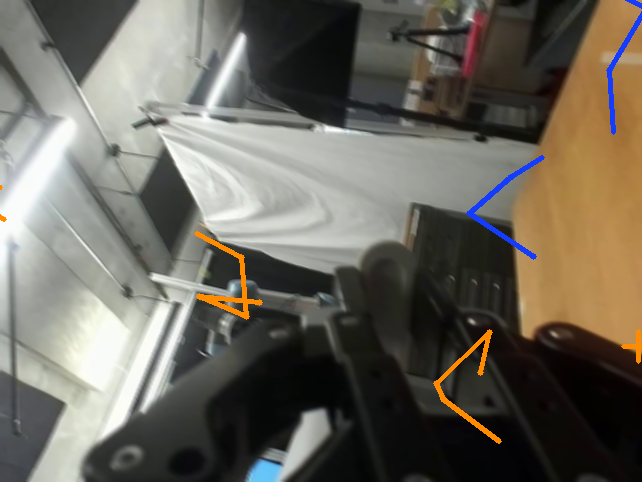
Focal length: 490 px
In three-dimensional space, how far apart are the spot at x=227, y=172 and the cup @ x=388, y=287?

2.37 m.

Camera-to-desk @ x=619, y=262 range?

0.47 m.

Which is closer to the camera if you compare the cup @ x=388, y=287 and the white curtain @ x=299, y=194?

The cup.

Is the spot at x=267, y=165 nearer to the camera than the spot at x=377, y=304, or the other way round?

The spot at x=377, y=304.

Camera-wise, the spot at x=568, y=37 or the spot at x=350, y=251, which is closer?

The spot at x=568, y=37.

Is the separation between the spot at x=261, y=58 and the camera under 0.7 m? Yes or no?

No.

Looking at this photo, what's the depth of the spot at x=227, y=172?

2.46 m.

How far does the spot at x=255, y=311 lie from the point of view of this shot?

2.22 m.

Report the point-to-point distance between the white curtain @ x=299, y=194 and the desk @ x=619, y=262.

2.02 m.

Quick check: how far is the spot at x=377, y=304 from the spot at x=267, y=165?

2.19 m.

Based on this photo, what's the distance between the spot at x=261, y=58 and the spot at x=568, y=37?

1.36 m.

